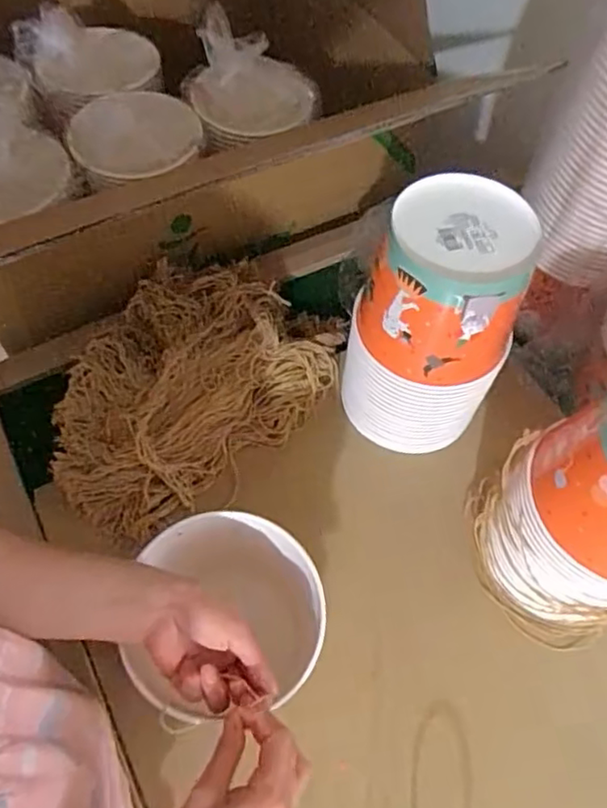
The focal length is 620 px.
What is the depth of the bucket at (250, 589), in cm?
55.5
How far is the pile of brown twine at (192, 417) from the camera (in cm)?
71.6
